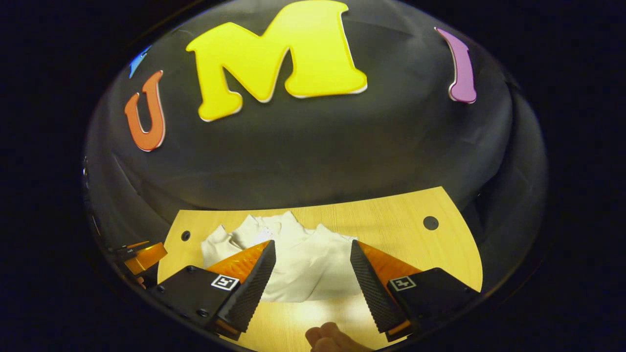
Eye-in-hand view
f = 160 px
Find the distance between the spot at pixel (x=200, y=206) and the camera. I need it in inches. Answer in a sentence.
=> Seen from the camera, the spot at pixel (x=200, y=206) lies at a depth of 19.9 in.
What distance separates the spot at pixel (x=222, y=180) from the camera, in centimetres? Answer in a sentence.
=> The spot at pixel (x=222, y=180) has a depth from the camera of 40.9 cm.
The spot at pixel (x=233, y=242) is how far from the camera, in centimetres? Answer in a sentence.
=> From the lens, the spot at pixel (x=233, y=242) is about 38.9 cm away.
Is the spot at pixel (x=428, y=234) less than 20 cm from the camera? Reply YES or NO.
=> NO.
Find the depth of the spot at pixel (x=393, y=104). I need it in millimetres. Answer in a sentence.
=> The camera sees the spot at pixel (x=393, y=104) at a depth of 256 mm.
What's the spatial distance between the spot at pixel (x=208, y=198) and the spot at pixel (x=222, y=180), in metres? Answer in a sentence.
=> The straight-line distance between the spot at pixel (x=208, y=198) and the spot at pixel (x=222, y=180) is 0.143 m.
